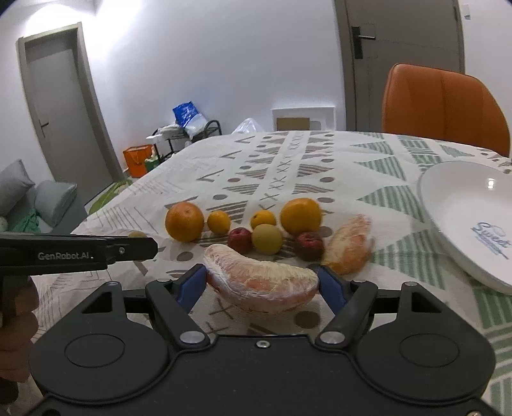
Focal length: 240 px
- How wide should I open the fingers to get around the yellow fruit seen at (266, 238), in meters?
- 0.027 m
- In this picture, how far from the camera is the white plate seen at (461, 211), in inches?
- 7.7 in
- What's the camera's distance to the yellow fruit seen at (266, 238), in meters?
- 0.201 m
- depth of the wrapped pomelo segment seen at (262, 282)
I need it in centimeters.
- 11.1 cm
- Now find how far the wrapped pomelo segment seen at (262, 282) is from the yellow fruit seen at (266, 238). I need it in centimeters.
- 9.0 cm
